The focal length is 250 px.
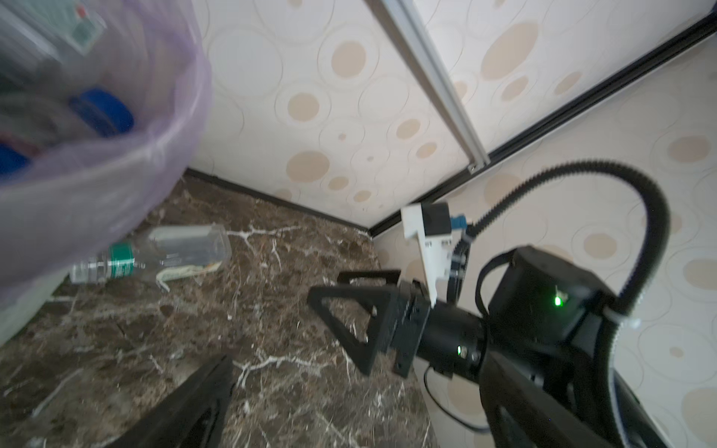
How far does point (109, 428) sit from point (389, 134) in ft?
1.991

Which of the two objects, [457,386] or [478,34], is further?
[457,386]

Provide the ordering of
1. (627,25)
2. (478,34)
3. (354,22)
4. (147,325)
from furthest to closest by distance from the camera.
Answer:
(627,25) > (478,34) > (354,22) > (147,325)

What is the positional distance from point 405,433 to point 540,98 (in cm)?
81.8

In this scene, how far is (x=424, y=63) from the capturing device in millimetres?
413

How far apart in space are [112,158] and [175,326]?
0.326 m

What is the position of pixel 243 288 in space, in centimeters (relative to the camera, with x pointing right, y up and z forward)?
(-19.5, -10.3, 43.6)

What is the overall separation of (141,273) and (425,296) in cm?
36.4

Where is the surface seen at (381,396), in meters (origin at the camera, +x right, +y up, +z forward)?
(0.058, -0.370, 0.575)

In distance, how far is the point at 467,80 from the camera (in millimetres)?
507

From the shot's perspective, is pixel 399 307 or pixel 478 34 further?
pixel 478 34

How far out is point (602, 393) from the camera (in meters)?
0.178

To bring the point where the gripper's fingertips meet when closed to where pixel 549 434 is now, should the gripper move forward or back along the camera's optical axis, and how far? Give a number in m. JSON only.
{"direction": "back", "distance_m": 0.032}

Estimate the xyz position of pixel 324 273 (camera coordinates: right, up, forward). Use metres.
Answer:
(-0.077, -0.114, 0.616)

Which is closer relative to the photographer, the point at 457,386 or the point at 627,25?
the point at 627,25

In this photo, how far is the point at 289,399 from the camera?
411 millimetres

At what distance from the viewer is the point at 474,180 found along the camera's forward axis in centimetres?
79.7

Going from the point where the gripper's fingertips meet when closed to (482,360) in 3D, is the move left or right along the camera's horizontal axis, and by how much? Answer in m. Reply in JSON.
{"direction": "right", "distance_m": 0.109}

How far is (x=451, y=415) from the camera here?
28.27 inches

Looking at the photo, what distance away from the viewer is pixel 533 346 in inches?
7.53

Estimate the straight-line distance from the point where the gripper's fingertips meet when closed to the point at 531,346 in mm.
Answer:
172

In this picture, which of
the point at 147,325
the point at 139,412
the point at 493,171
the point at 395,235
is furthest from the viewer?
the point at 395,235

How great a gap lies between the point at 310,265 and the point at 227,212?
0.213 meters

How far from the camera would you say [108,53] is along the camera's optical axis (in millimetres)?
187

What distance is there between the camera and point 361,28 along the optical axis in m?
0.374

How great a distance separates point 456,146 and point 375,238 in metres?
0.427

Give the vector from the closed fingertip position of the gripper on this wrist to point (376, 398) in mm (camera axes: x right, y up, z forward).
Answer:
(47, -313, 468)
